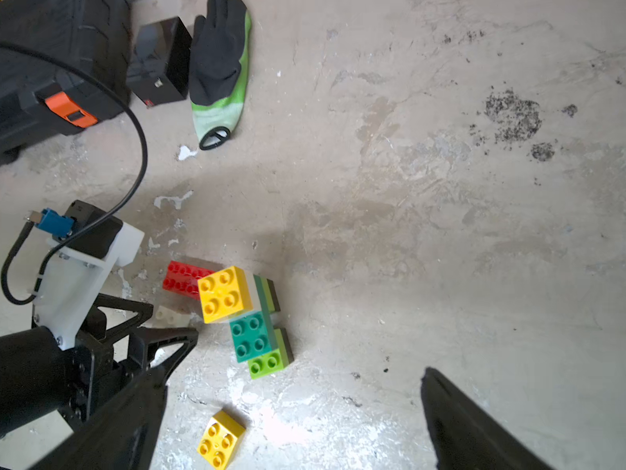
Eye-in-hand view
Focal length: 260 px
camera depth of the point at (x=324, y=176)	30.9 centimeters.
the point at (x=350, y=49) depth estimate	34.7 centimeters.
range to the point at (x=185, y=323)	28.8 centimeters.
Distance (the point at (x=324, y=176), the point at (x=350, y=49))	16.8 centimeters.
